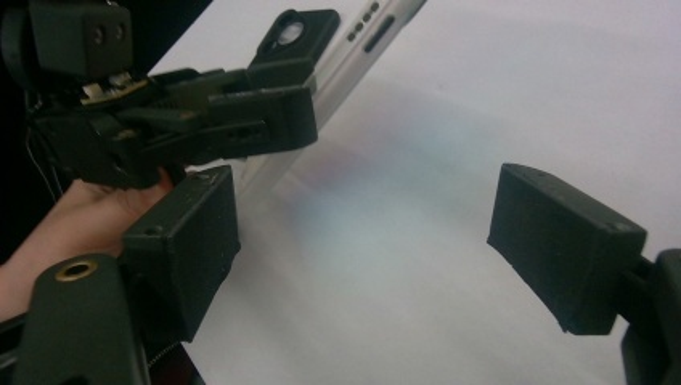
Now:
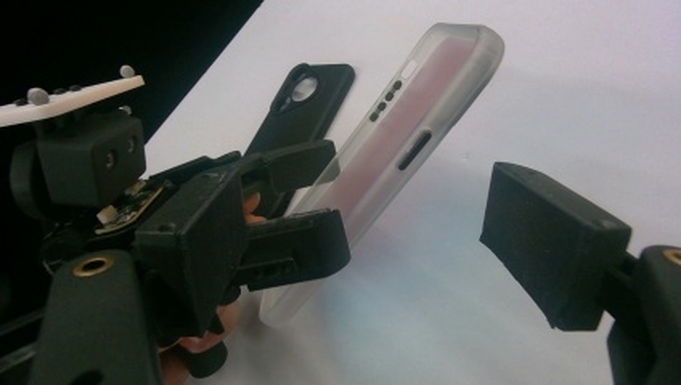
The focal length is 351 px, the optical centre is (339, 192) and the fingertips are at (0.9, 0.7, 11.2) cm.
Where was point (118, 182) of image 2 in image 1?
[105, 62]
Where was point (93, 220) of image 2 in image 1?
[79, 93]
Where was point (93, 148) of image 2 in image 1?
[84, 15]
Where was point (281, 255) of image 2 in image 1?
[255, 119]
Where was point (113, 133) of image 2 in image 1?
[102, 10]
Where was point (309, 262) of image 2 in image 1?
[280, 131]
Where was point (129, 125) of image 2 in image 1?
[118, 11]
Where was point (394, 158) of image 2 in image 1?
[360, 42]
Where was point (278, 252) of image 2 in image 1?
[254, 120]
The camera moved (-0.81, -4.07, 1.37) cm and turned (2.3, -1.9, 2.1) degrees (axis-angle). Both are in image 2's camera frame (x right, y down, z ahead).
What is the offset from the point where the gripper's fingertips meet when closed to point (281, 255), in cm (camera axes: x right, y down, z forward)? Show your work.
Same point in image 1: (255, 119)
Lens distortion: small
With the camera's turn undone = (255, 119) rotated by (-2.3, 1.9, -2.1) degrees = (265, 137)
Shift in y = 137 − 255 = -118 px
Pixels from centre = 137 − 192 = -55 px
Depth = (focal length × move down − pixels from centre × move ahead) ÷ shift = (351 × (-4.07) − (-55) × 1.37) ÷ (-118) = (-1428.57 − (-75.35)) ÷ (-118) = -1353.22 ÷ (-118) = 11.5 cm
Right of the camera = (x − centre x) × depth ÷ focal length = (281 − 339) × 11.5 ÷ 351 = -1.9 cm
Down from the camera = (y − centre y) × depth ÷ focal length = (255 − 192) × 11.5 ÷ 351 = 2.1 cm
Offset = (right, down, depth) − fingertips = (-1.9, 2.1, 11.5) − (0.9, 0.7, 11.2) = (-2.8, 1.4, 0.3) cm
Between the fingers? maybe
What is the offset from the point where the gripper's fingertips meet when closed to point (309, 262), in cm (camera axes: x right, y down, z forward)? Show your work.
Same point in image 1: (280, 131)
Lens distortion: small
With the camera's turn undone = (280, 131) rotated by (-2.3, 1.9, -2.1) degrees = (290, 148)
Shift in y = 148 − 262 = -114 px
Pixels from centre = 148 − 192 = -44 px
Depth = (focal length × move down − pixels from centre × move ahead) ÷ shift = (351 × (-4.07) − (-44) × 1.37) ÷ (-114) = (-1428.57 − (-60.28)) ÷ (-114) = -1368.29 ÷ (-114) = 12.0 cm
Right of the camera = (x − centre x) × depth ÷ focal length = (309 − 339) × 12.0 ÷ 351 = -1.0 cm
Down from the camera = (y − centre y) × depth ÷ focal length = (262 − 192) × 12.0 ÷ 351 = 2.4 cm
Offset = (right, down, depth) − fingertips = (-1.0, 2.4, 12.0) − (0.9, 0.7, 11.2) = (-1.9, 1.7, 0.8) cm
Between the fingers? no
